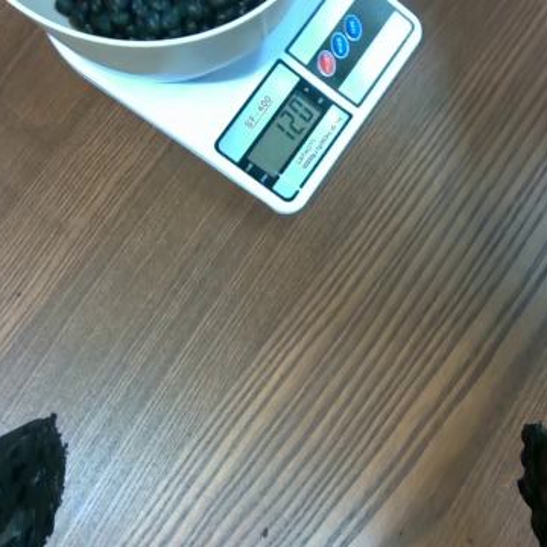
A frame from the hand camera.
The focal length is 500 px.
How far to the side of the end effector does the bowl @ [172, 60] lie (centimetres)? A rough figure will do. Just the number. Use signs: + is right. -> -6
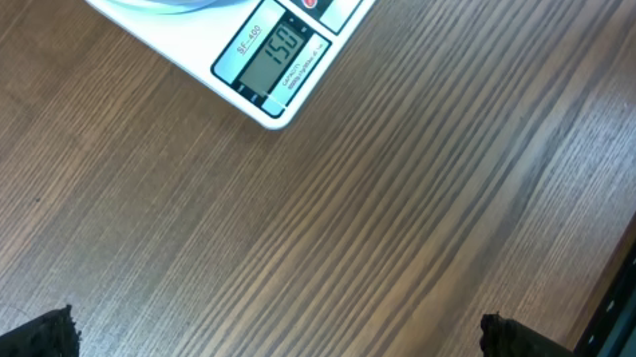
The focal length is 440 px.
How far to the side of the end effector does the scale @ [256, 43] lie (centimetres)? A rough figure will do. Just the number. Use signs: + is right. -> -2
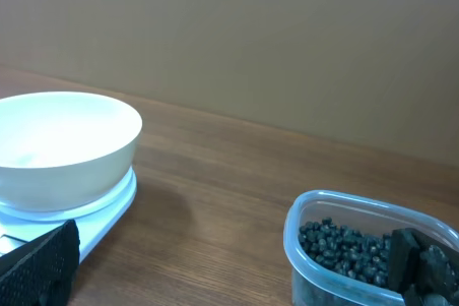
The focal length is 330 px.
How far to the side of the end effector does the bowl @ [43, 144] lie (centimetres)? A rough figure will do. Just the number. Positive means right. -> -23
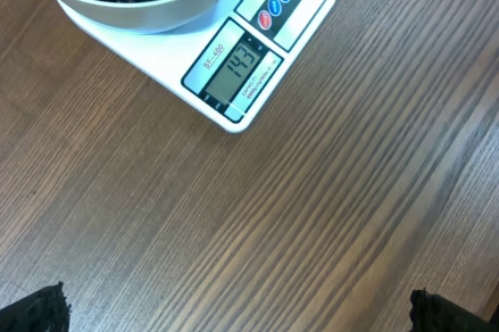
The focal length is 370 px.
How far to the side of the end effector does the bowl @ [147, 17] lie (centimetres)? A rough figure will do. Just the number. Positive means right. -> -6
